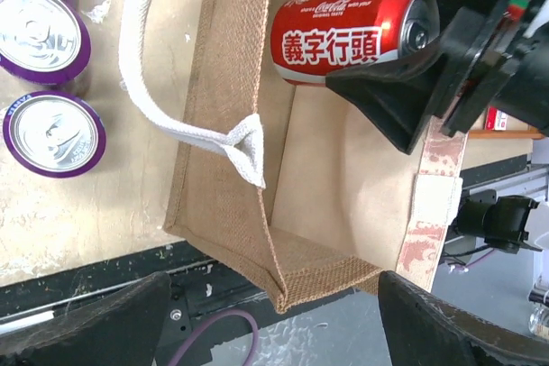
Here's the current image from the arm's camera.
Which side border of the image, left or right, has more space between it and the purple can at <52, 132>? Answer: right
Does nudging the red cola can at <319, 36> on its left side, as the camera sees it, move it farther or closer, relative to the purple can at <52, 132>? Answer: farther
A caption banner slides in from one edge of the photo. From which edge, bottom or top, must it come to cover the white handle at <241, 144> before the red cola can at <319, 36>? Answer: bottom
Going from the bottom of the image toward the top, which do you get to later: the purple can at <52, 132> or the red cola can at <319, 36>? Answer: the red cola can
